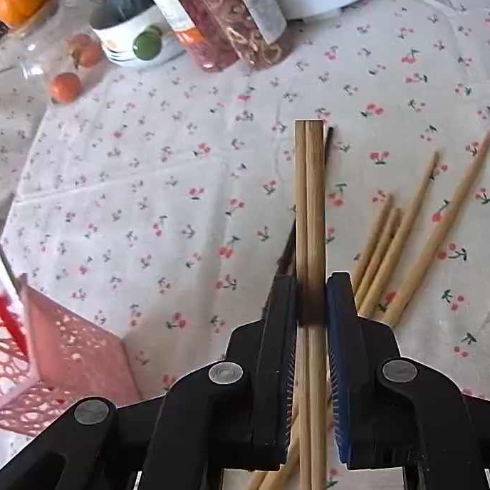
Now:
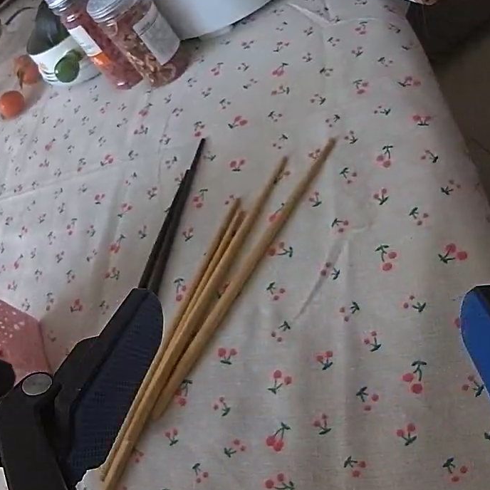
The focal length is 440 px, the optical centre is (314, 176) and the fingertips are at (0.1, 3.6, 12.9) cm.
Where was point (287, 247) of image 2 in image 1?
[459, 249]
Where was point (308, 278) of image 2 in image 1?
[489, 284]
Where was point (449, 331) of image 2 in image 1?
out of view
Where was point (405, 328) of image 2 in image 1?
out of view
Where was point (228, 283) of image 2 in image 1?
[393, 292]
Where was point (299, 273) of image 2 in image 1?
[478, 278]
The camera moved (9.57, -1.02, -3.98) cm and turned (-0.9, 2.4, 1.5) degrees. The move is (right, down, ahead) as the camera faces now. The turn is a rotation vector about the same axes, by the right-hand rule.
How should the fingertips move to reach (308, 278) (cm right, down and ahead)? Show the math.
Same point in image 1: (489, 284)
Lens distortion: too large to triangulate
Depth by eye ≈ 27.6 cm
Right of the camera = (x − centre x) × depth / focal length = (308 − 314) × 27.6 / 440 = -0.4 cm
Down from the camera = (y − centre y) × depth / focal length = (278 − 176) × 27.6 / 440 = 6.4 cm
From the fingertips = (right, down, depth) − fingertips = (-0.4, 6.4, 27.6) − (0.1, 3.6, 12.9) = (-0.5, 2.8, 14.7) cm
Between the fingers? no
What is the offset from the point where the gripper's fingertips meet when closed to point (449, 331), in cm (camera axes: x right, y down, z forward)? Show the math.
Same point in image 1: out of view, so can't triangulate
Depth by eye ≈ 22.4 cm
Right of the camera ≈ 7.4 cm
Down from the camera ≈ 8.6 cm
From the fingertips = (right, down, depth) − fingertips = (7.4, 8.6, 22.4) − (0.1, 3.6, 12.9) = (7.3, 5.0, 9.5) cm
Between the fingers? no
